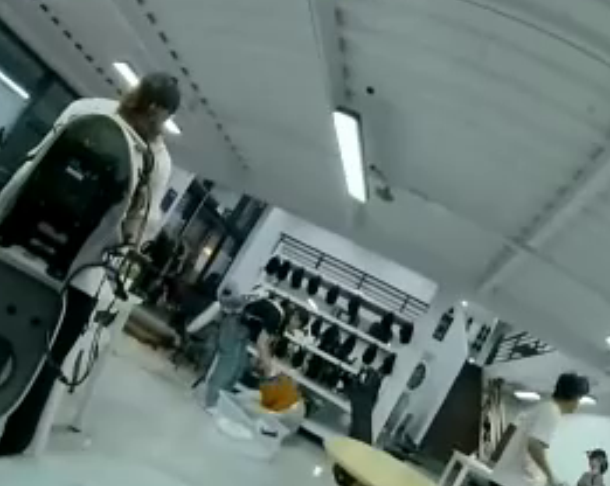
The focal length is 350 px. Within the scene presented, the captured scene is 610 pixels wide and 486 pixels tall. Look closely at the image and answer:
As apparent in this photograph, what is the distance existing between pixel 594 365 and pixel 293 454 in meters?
3.94

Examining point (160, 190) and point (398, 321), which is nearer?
point (160, 190)

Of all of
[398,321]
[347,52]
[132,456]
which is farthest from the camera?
[398,321]

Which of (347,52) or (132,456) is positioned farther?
(347,52)

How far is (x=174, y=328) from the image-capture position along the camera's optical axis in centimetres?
457.9

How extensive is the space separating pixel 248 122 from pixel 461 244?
2.77 m

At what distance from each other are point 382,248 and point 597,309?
2735mm

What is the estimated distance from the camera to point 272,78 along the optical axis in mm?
3300

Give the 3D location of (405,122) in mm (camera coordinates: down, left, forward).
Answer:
(-991, -770, 2869)

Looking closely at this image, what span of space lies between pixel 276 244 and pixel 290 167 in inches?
42.59

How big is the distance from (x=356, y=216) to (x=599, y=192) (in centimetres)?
309.1

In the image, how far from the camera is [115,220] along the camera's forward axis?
0.95 metres

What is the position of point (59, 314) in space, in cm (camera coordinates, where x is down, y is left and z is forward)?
(15.6, 70.8, 92.3)

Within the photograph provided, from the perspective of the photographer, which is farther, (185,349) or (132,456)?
(185,349)

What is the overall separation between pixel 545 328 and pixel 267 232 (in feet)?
13.10

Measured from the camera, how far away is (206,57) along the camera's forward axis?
348.2cm

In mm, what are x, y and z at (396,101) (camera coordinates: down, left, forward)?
(-1104, -658, 2737)

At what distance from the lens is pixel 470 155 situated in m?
2.71

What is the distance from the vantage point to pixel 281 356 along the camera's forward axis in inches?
155.34

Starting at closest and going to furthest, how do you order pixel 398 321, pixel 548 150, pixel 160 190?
pixel 160 190, pixel 548 150, pixel 398 321

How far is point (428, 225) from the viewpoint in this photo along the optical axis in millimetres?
3982

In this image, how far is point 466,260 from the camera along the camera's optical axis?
4.11m

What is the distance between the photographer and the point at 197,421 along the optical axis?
2.52 m
